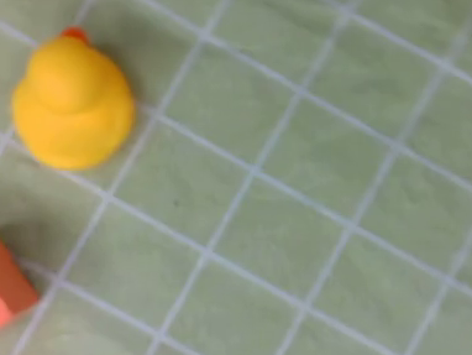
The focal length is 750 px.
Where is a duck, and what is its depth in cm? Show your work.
Pixel: (72, 102)
Edge pixels: (28, 63), (115, 151)
Apparent span = sqrt((115 - 28)^2 + (151 - 63)^2) = 124 px
Physical span: about 4.9 cm
Depth = focal length * physical span / apparent span = 750 * 4.9 / 124 = 29.6 cm
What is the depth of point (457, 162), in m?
0.333
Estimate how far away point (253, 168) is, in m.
0.328
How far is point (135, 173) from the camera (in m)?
0.325
